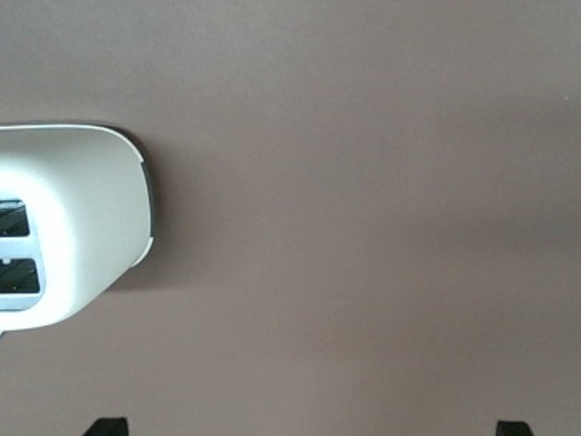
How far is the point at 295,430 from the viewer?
0.639 m

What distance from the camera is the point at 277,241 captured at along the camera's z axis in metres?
0.589

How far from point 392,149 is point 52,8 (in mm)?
321

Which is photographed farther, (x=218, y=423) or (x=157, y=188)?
(x=218, y=423)

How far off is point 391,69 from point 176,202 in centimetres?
23.1

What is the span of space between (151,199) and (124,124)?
0.072 meters

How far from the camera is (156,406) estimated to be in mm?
650

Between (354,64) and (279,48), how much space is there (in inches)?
2.63

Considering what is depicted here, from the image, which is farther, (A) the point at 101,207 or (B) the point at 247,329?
(B) the point at 247,329

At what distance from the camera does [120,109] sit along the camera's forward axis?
574 millimetres

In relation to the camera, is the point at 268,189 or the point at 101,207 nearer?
the point at 101,207

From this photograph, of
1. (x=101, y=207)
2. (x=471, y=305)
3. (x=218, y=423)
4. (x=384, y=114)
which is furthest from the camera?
(x=218, y=423)

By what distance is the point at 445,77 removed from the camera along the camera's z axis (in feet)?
1.747

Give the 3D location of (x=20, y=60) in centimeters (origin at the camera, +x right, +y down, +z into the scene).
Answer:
(-23.8, -14.0, 57.3)

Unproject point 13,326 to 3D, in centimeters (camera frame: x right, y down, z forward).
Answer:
(-19.7, 7.8, 46.3)

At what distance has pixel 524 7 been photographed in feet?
1.674

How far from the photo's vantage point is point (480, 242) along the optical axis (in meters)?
0.566

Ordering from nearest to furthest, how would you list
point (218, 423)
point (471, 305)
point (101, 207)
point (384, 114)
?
1. point (101, 207)
2. point (384, 114)
3. point (471, 305)
4. point (218, 423)

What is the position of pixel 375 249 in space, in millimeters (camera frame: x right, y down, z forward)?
(80, 29, 580)

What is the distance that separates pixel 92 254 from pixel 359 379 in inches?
11.61

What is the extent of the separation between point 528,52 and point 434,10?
0.089 m

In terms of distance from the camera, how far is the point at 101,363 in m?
0.644

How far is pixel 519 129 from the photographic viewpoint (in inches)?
21.11
